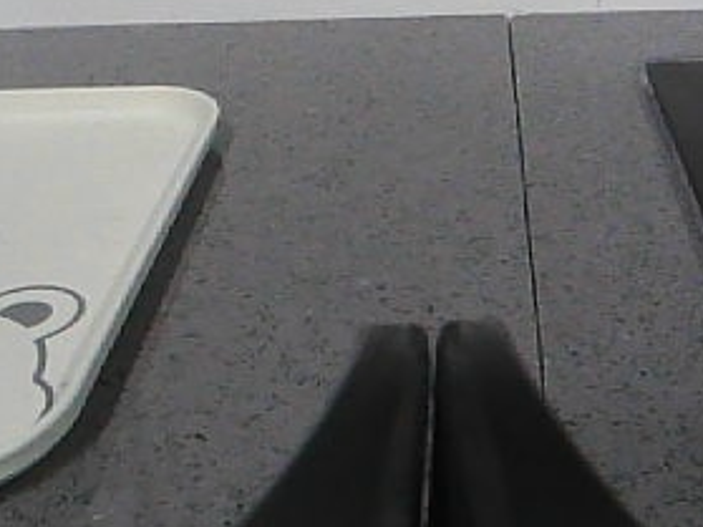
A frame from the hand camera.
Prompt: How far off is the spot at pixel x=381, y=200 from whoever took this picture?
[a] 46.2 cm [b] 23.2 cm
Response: [a] 46.2 cm

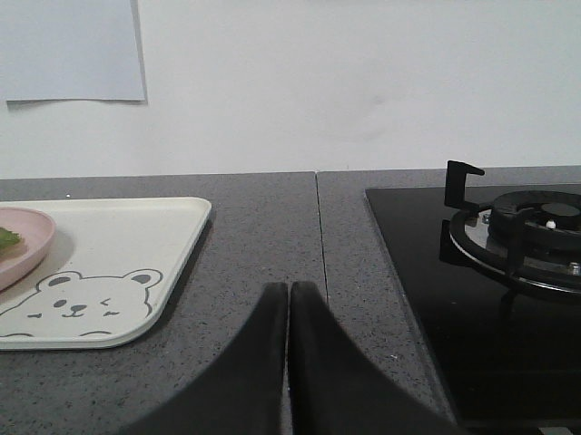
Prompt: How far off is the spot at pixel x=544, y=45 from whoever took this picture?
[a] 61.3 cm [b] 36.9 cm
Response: [a] 61.3 cm

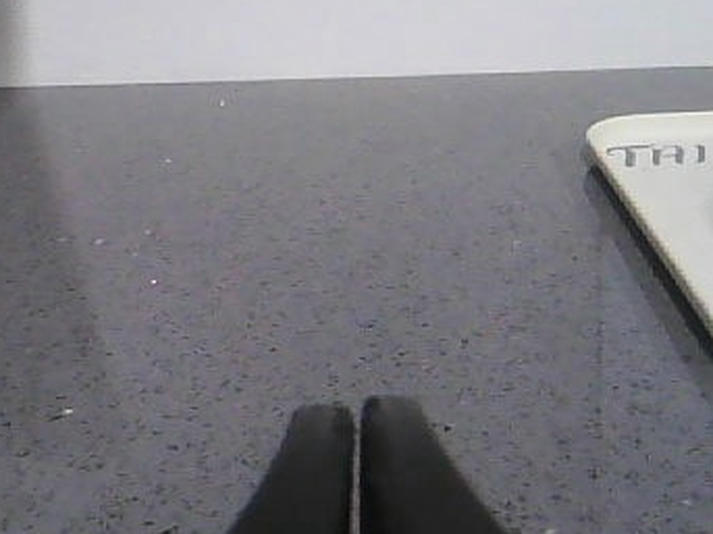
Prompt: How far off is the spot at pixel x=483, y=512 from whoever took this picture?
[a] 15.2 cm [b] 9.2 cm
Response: [b] 9.2 cm

